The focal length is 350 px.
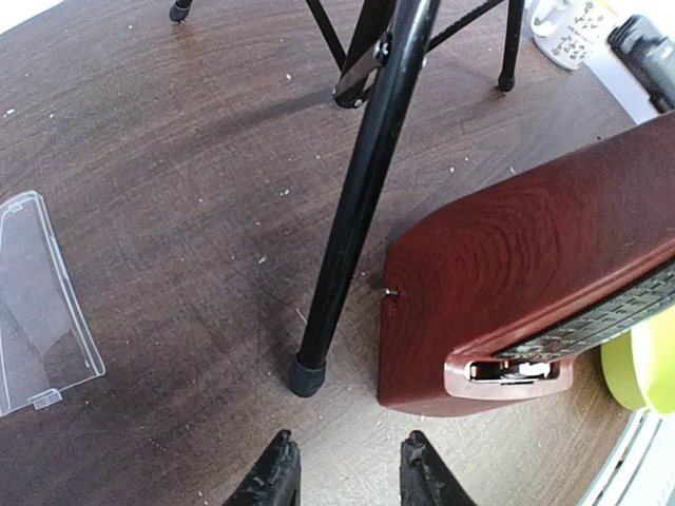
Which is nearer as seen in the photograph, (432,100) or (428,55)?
(432,100)

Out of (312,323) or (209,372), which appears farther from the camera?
(209,372)

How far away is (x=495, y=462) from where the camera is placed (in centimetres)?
19.1

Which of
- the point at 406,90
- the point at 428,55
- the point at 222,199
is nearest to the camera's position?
the point at 406,90

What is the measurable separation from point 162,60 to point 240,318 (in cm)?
23.0

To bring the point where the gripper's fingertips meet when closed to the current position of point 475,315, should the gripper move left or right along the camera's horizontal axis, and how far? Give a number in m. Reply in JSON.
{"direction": "right", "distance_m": 0.051}

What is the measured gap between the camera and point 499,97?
0.32 meters

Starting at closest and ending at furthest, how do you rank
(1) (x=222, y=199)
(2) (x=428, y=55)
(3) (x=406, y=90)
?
(3) (x=406, y=90) < (1) (x=222, y=199) < (2) (x=428, y=55)

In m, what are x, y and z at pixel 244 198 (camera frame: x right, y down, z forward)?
(-0.064, -0.041, 0.214)

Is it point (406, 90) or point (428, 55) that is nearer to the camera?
point (406, 90)

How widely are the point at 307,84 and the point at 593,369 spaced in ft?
1.08

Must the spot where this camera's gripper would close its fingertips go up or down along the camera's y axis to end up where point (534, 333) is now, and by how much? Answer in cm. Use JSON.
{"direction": "up", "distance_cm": 2.7}

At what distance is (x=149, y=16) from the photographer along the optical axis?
0.26 meters

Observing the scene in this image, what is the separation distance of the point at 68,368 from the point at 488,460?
0.26m

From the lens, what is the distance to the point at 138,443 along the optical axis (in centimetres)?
15.1

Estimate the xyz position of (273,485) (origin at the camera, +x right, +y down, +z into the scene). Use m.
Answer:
(-0.016, 0.049, 0.068)

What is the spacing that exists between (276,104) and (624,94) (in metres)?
0.58

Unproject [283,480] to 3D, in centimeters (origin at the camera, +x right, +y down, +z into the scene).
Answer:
(-1.5, 5.3, 7.5)

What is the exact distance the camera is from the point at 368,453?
0.18m

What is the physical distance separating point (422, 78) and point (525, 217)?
0.744ft

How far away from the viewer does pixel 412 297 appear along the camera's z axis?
0.581ft

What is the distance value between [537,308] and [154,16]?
0.39 m

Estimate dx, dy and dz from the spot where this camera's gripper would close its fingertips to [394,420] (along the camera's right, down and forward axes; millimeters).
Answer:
(27, 36, 96)

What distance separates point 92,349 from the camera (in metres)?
0.16

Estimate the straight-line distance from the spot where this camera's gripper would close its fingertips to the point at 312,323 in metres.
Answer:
0.07

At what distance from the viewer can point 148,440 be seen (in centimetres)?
15.3

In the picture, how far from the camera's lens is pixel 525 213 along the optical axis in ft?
0.43
